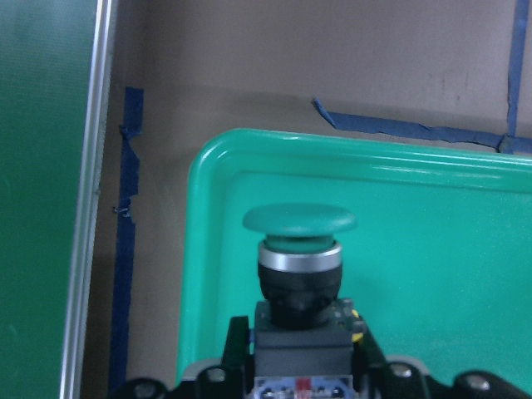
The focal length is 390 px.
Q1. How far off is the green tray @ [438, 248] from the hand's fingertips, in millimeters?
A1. It measures 137 mm.

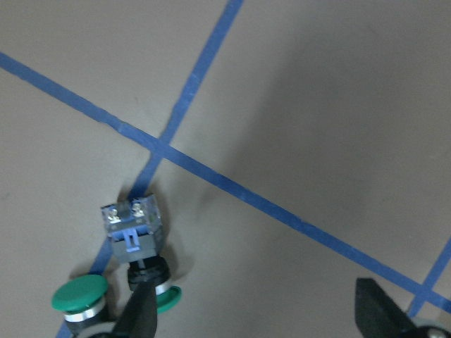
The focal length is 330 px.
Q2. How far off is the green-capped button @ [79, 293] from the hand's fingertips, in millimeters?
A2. It measures 138 mm.

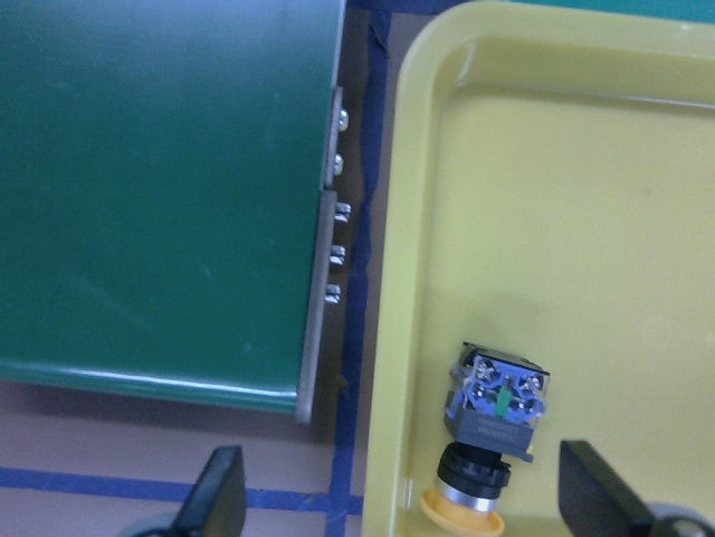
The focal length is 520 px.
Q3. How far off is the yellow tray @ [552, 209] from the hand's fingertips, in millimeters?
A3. It measures 143 mm.

